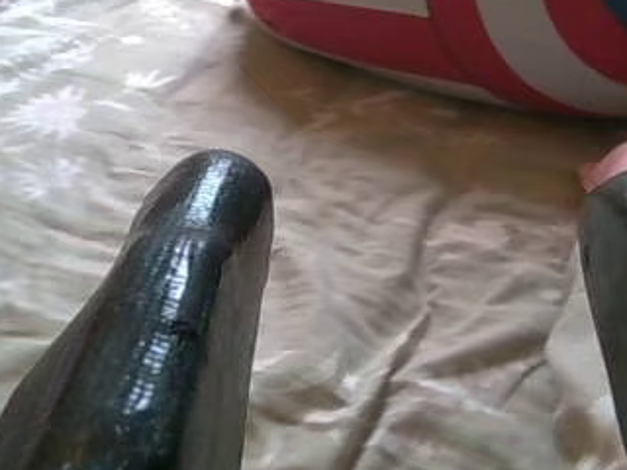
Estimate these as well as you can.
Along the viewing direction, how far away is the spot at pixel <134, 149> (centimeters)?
74.1 centimeters

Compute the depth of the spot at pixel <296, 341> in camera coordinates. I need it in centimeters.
56.4 centimeters

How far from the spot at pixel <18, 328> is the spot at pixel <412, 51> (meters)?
0.441 meters

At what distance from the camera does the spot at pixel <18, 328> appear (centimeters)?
56.9 centimeters

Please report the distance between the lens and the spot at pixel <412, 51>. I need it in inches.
30.3 inches

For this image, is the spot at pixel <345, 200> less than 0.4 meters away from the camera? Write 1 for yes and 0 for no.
0

